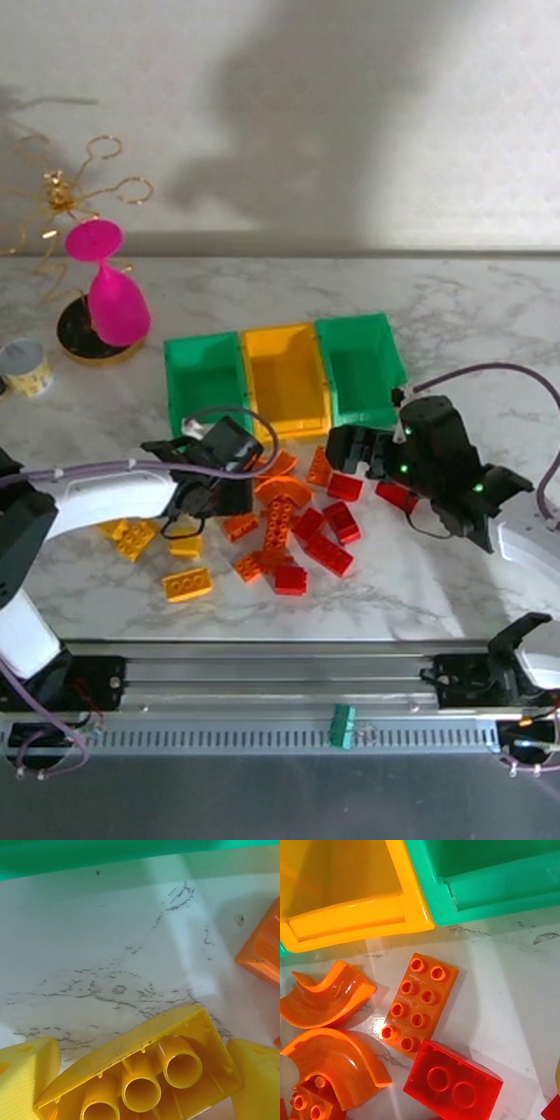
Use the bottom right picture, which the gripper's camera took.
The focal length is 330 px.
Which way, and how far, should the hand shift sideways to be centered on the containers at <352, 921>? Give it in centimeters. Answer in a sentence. The side offset from the fingertips to the containers at <352, 921> works out to 3.0 cm left.
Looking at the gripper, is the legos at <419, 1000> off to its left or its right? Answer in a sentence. Horizontally, the legos at <419, 1000> is offset from the gripper to the right.
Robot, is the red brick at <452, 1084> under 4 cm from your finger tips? No.
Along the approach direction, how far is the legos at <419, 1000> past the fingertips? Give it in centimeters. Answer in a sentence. Moving straight along its axis, the tool tip reaches the level of the legos at <419, 1000> after 10.7 cm.
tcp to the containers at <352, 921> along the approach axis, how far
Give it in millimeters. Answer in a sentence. The remaining forward travel before the fingers are even with the containers at <352, 921> is 138 mm.
